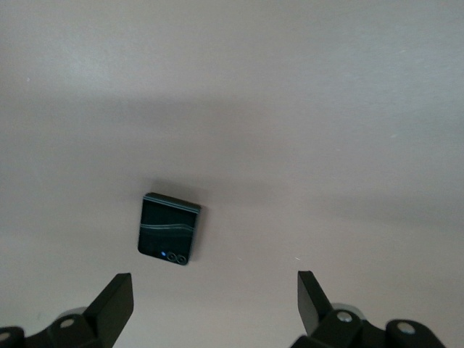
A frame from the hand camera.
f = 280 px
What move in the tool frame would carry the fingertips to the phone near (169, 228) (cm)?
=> 6.7 centimeters left, 2.7 centimeters down, 18.1 centimeters forward
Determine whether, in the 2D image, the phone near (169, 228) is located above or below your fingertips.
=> above
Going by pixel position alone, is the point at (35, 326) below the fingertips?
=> yes
